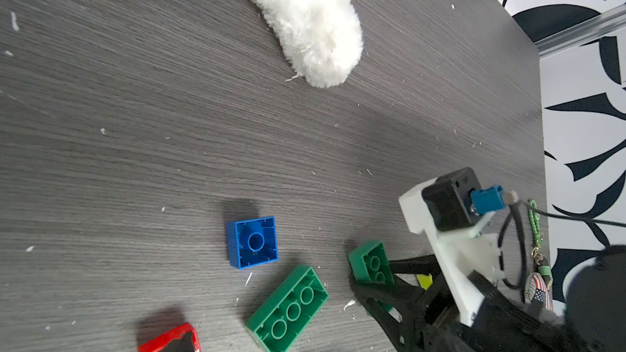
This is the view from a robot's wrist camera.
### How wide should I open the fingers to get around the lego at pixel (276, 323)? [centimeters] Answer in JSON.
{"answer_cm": 3.7}

